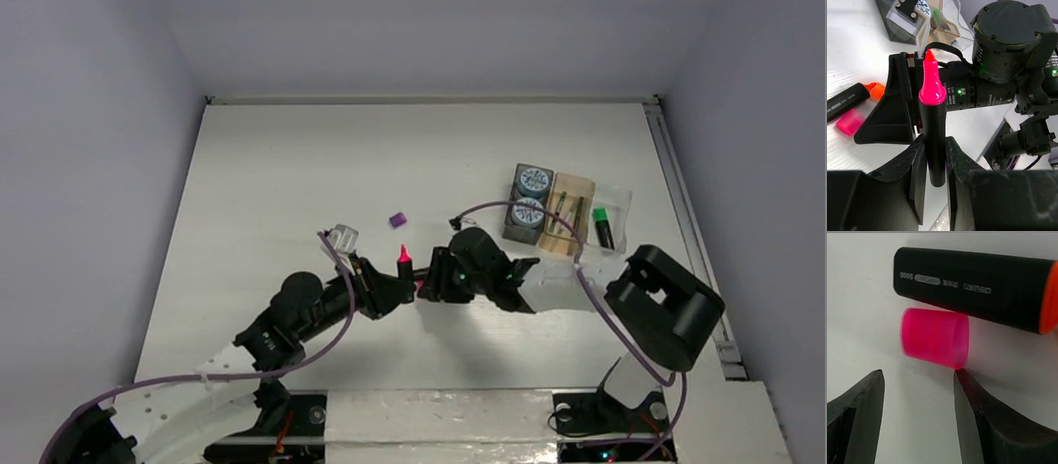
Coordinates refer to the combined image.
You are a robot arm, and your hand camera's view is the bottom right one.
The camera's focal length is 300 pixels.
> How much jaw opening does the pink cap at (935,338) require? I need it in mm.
My estimate is 33 mm.
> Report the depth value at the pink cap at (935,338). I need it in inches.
Around 5.4 in.
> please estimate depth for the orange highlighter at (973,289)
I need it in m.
Close to 0.121 m.
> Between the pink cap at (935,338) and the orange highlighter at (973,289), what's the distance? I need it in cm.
They're about 2.9 cm apart.
